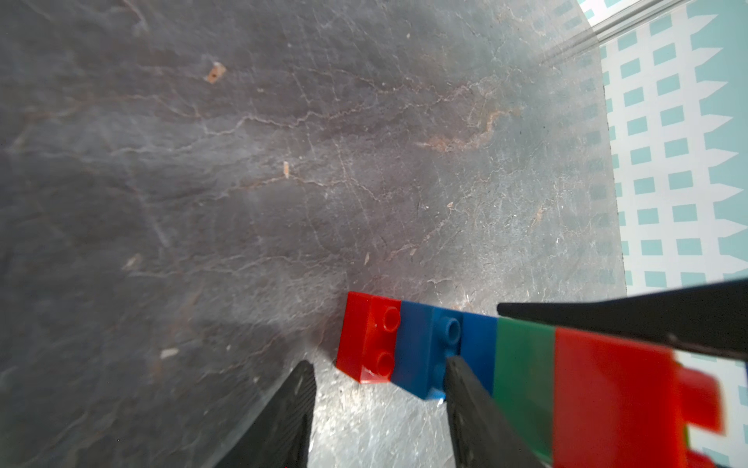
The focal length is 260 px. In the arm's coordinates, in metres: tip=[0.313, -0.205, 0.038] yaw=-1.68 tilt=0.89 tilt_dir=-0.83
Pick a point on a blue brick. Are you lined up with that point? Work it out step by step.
Blue brick: at (416, 352)
Spot straight below the gripper: (359, 368)
Offset right in the image ≈ 0.016 m
Offset up in the image ≈ 0.006 m
Image right, in the arm's axes = (cos(yaw), sin(yaw)) = (cos(-1.68), sin(-1.68)) = (-0.109, -0.994)
Image up, in the arm's axes = (-sin(yaw), cos(yaw)) = (0.994, -0.109)
Move = offset right × image right + offset up × image up = 0.016 × (-0.109, -0.994) + 0.006 × (0.994, -0.109) = (0.004, -0.017) m
Goal = tip + move = (0.313, -0.205) + (0.004, -0.017) = (0.317, -0.222) m
Length of the move = √(0.004² + (-0.017)²) = 0.017 m
Lined up (within 0.02 m)? 0.017 < 0.02, so yes
